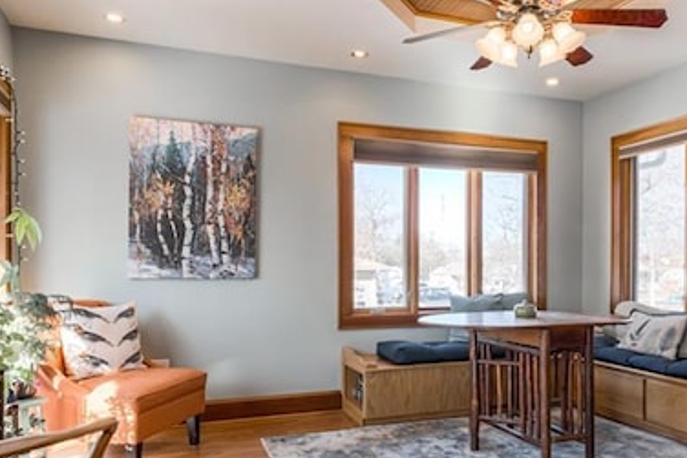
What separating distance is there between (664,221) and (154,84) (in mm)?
3923

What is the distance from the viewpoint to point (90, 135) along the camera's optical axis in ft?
14.3

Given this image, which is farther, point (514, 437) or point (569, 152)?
point (569, 152)

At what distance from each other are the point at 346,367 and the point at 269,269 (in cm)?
95

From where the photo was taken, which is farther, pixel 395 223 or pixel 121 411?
pixel 395 223

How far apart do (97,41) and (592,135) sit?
398 centimetres

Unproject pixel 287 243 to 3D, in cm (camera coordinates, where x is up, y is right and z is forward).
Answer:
(-12, -40, 469)

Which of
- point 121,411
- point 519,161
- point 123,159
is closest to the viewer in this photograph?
point 121,411

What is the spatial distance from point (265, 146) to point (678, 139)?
10.0ft

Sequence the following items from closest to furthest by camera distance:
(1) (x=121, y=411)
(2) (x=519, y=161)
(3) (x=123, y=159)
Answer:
(1) (x=121, y=411) → (3) (x=123, y=159) → (2) (x=519, y=161)

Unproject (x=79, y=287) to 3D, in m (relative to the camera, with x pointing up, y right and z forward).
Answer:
(-0.40, -1.74, 4.30)

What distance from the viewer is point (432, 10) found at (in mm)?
3798

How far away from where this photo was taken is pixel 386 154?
4911mm

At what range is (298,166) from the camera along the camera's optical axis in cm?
474

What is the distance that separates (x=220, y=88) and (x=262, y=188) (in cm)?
76

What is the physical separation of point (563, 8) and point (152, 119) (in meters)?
2.85

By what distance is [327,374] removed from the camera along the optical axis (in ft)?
15.4

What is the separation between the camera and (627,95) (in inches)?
195

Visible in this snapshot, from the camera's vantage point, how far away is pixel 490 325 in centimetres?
323

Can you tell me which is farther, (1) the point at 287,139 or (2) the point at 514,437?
(1) the point at 287,139

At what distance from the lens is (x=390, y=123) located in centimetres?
496

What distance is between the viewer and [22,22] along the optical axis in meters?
4.18

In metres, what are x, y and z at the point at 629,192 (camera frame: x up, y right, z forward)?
(0.31, 2.40, 4.95)
